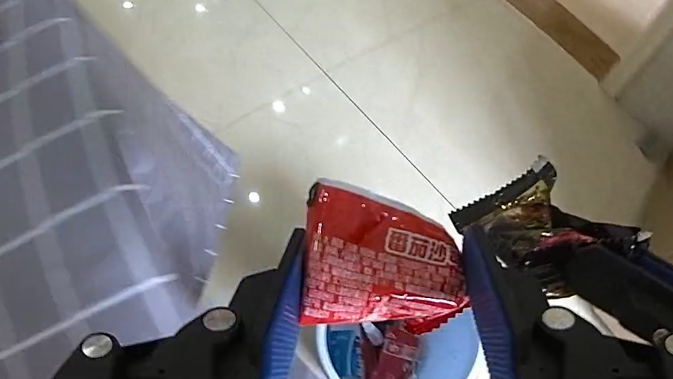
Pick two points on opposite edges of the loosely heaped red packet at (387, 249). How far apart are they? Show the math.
Real span ≈ 3.1 cm
Edges: (382, 320), (392, 201)
Apparent span = √((392 − 382)² + (320 − 201)²) = 119 px
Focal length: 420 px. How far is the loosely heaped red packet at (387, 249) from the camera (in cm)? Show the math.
Distance from the camera = focal length × real span ÷ apparent span = 420 × 3.1 ÷ 119 = 10.9 cm
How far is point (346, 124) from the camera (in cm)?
102.1
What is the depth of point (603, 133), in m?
1.24
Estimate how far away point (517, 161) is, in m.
1.09
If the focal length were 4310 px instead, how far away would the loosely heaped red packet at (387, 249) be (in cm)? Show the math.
Distance from the camera = focal length × real span ÷ apparent span = 4310 × 3.1 ÷ 119 = 112.3 cm
